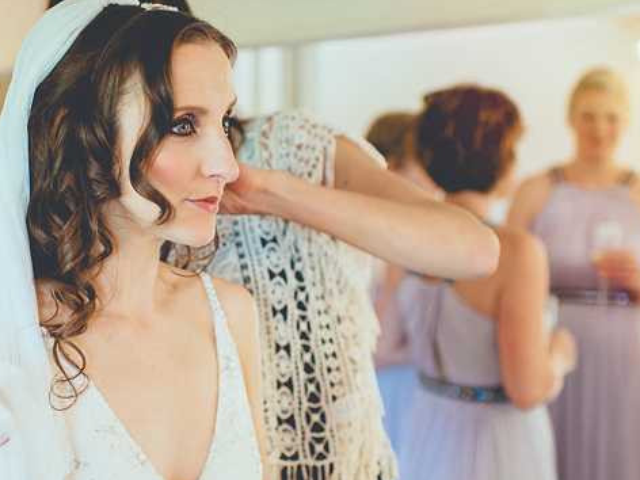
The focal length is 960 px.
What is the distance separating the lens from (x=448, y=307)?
281 cm

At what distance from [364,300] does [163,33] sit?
70 cm

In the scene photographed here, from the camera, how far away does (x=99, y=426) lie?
118 cm

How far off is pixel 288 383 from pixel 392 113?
7.83 feet

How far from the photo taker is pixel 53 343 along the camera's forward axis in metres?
1.20

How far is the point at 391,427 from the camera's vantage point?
3.81 m

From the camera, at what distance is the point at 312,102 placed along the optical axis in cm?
462

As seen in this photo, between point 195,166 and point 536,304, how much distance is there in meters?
1.62

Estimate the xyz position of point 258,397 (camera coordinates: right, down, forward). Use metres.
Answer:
(-0.09, 0.23, 1.40)

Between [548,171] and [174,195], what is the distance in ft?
9.58

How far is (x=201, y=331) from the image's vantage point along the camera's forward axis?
1363mm

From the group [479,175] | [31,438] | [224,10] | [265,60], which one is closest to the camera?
[31,438]

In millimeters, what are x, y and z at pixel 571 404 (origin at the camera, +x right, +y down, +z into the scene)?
(892, 591, 3541)

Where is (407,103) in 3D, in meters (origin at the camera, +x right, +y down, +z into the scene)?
(0.43, -0.69, 4.98)

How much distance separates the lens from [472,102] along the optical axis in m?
2.76

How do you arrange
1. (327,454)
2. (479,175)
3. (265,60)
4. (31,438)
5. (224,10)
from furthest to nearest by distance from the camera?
(265,60) → (224,10) → (479,175) → (327,454) → (31,438)

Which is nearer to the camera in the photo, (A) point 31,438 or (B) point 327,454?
(A) point 31,438

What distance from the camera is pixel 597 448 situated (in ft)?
11.3

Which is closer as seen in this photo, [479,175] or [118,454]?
[118,454]

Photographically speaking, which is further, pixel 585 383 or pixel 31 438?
pixel 585 383

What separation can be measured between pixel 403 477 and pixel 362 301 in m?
1.45

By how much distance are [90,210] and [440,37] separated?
12.6 ft

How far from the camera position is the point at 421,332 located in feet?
9.65
